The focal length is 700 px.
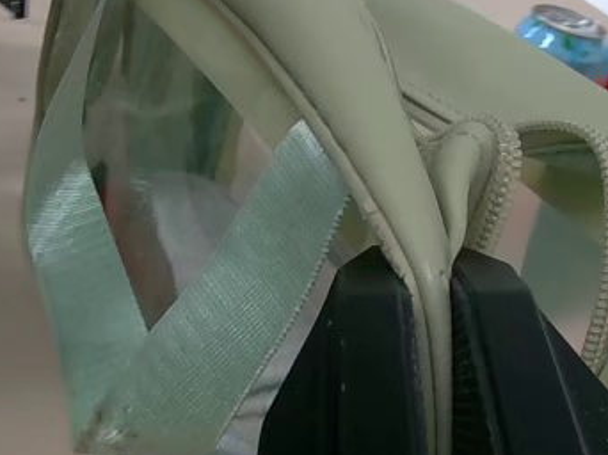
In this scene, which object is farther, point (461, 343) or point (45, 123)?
point (45, 123)

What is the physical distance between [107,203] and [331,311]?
0.14 meters

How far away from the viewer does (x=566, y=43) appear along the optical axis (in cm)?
46.0

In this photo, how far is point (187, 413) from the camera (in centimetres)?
12.0

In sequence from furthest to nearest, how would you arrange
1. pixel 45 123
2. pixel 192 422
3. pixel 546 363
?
pixel 45 123 → pixel 192 422 → pixel 546 363

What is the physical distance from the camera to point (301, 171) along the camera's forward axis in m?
0.10

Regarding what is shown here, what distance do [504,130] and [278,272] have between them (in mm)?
40

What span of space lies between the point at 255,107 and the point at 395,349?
60mm

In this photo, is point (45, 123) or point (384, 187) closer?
point (384, 187)

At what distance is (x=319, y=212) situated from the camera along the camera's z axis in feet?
0.33

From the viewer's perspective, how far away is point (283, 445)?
6.6cm

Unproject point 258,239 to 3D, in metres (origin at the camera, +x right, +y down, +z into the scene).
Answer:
(-0.007, 0.002, 0.111)

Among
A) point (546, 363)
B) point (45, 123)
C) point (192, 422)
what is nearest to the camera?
point (546, 363)

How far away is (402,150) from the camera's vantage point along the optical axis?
0.305 feet

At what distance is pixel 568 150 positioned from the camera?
0.349 ft

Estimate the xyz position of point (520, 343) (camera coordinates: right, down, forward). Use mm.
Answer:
(22, 12, 71)

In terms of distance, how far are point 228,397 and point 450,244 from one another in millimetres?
50

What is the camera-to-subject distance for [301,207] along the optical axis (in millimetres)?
104

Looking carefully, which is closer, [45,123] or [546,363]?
[546,363]

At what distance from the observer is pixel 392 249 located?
0.08 metres

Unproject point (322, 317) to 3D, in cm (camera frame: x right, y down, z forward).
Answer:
(0.2, 0.9, 7.5)

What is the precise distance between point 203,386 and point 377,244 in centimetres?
4.8
